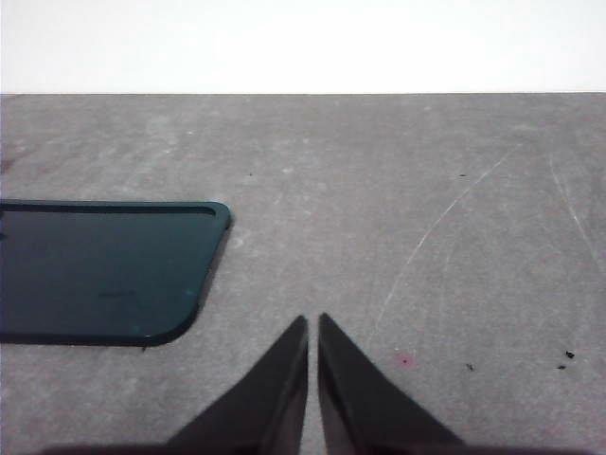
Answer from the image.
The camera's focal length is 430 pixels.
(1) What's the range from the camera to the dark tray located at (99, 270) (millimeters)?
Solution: 320 millimeters
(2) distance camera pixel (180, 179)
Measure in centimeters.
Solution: 44.3 centimeters
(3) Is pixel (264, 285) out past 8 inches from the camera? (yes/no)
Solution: Yes
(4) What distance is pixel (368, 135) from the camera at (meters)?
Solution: 0.531 meters
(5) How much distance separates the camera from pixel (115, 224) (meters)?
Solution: 0.370 meters
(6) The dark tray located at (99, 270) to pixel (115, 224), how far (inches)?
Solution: 2.5 inches
